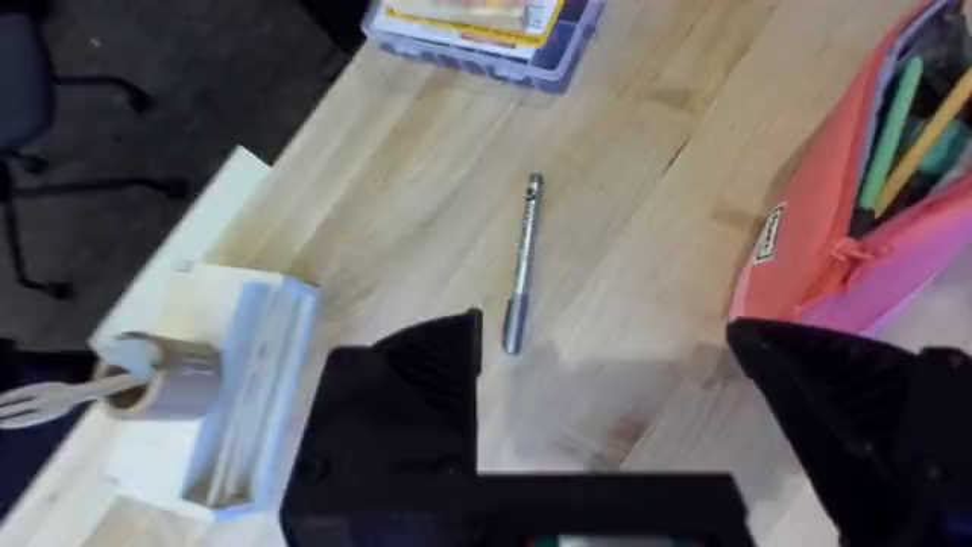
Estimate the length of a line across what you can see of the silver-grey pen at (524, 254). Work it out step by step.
Physical size ≈ 14.2 cm
Edges: (510, 354), (536, 174)
Apparent size = √((536 − 510)² + (354 − 174)²) = 182 px
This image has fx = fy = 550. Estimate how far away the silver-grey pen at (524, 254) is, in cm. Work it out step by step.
Depth = focal length × physical size / apparent size = 550 × 14.2 / 182 = 42.9 cm
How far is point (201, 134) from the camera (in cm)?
185.8
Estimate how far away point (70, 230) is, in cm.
193.4
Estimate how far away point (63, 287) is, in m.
1.874
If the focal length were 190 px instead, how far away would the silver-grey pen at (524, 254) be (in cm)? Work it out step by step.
Depth = focal length × physical size / apparent size = 190 × 14.2 / 182 = 14.8 cm
